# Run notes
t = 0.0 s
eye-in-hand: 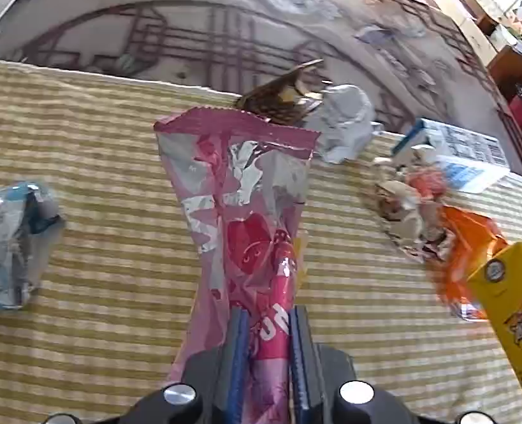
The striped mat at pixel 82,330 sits 0.193 meters from the camera.
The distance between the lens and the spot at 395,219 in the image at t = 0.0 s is 0.276 meters.
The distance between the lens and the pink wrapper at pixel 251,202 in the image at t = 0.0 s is 0.145 meters.
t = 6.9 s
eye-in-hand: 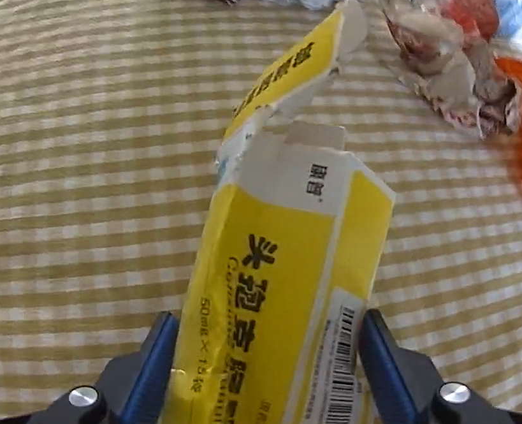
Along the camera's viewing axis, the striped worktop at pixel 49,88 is 0.156 meters out.
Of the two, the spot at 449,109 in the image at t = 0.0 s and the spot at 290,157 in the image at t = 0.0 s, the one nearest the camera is the spot at 290,157 in the image at t = 0.0 s.
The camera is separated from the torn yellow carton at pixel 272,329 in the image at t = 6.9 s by 0.095 meters.
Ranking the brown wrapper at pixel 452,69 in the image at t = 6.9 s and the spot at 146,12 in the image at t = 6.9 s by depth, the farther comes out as the spot at 146,12 in the image at t = 6.9 s.
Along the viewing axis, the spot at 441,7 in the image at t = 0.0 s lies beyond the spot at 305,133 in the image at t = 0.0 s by 2.438 meters.
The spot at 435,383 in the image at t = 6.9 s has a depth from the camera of 0.078 meters.
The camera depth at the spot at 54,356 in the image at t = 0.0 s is 0.180 meters.
